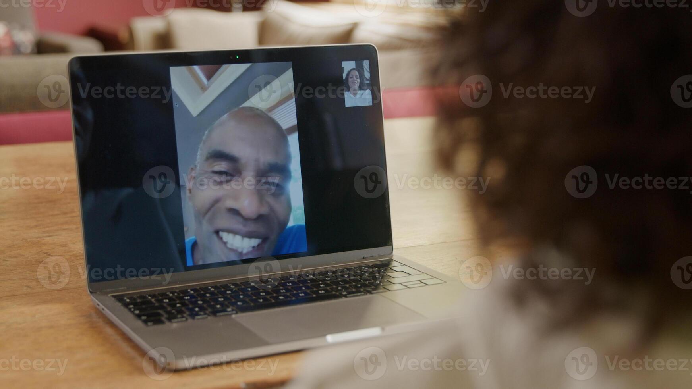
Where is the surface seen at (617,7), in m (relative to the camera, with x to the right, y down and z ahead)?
(0.11, -0.08, 0.27)

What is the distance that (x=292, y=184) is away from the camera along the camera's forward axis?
33.8 inches

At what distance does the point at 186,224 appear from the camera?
810mm

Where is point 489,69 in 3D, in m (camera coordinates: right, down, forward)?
(0.06, -0.06, 0.29)

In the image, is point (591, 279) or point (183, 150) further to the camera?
point (183, 150)

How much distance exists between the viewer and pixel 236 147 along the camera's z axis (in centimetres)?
83

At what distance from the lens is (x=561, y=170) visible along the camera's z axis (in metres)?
0.29

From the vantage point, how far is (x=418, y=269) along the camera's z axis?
814 millimetres

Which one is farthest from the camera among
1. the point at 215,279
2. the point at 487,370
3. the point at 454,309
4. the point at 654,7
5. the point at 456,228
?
the point at 456,228

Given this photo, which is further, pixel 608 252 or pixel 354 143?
pixel 354 143

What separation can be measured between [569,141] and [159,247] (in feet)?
2.02

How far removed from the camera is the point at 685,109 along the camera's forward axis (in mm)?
267

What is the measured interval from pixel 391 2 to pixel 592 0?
2.78 metres

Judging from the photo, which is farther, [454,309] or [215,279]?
[215,279]

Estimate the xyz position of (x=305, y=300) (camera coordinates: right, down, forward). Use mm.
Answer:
(-44, 115, 711)

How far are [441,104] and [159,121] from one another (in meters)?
0.58

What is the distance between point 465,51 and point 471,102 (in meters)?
0.02

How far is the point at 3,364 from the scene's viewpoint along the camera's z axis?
58 cm

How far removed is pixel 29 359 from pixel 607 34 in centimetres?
55

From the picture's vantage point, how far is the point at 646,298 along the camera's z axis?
11.7 inches

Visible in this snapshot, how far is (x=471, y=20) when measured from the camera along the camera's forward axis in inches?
11.6

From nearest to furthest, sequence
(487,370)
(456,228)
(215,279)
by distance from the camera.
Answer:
(487,370), (215,279), (456,228)

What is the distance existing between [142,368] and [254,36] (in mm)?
4661
